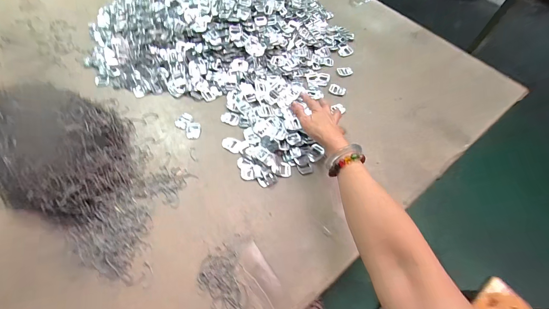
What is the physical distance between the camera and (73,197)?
1.405 ft

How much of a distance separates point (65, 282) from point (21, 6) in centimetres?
84.9

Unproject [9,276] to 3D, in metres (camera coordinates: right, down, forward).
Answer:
(-0.411, 0.189, 0.398)

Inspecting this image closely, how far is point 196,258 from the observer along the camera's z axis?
425 millimetres

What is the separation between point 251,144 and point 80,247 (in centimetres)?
34.1

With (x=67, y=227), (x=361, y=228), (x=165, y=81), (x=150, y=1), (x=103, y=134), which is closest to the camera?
(x=361, y=228)

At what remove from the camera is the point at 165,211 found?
1.515 feet

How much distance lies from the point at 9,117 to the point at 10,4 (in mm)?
626

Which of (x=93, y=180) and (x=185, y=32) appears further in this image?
(x=185, y=32)

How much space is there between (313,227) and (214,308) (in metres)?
0.20

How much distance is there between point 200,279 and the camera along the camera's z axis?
403 millimetres

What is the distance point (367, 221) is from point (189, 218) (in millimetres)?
304

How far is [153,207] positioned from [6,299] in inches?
9.17

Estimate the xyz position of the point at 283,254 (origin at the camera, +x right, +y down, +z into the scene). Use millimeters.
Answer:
(15, 168, 431)

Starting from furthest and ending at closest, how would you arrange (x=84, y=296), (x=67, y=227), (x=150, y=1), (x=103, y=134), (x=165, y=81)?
1. (x=150, y=1)
2. (x=165, y=81)
3. (x=103, y=134)
4. (x=67, y=227)
5. (x=84, y=296)

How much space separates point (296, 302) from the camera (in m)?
0.40

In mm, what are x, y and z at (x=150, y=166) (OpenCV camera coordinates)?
(-244, 23, 506)

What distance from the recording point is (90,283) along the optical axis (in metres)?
0.40

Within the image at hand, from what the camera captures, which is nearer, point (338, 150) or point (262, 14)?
point (338, 150)

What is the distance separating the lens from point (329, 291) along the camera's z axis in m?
0.99

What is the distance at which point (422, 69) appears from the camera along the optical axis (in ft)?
2.20

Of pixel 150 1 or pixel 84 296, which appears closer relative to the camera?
pixel 84 296

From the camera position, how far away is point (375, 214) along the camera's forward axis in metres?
0.32
